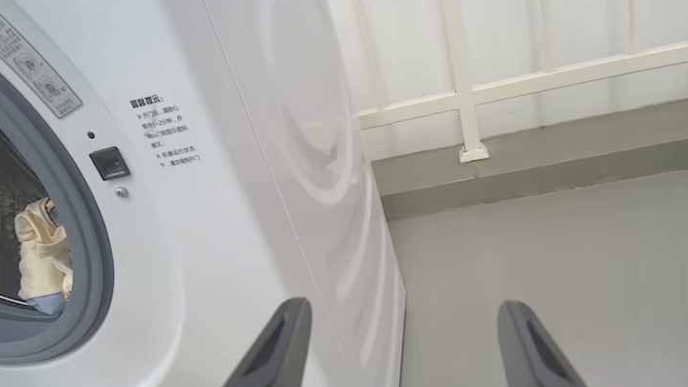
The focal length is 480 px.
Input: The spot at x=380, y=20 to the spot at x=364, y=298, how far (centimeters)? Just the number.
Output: 68.6
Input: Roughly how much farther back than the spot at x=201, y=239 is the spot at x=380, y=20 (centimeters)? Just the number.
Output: 68.5
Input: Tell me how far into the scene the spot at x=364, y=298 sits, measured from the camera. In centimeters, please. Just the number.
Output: 55.1
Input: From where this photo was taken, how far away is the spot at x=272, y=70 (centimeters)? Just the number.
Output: 40.5
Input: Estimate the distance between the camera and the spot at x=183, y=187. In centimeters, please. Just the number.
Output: 32.7
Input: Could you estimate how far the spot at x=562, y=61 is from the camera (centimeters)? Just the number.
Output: 102.0
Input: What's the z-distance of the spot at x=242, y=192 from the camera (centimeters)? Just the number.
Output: 32.4
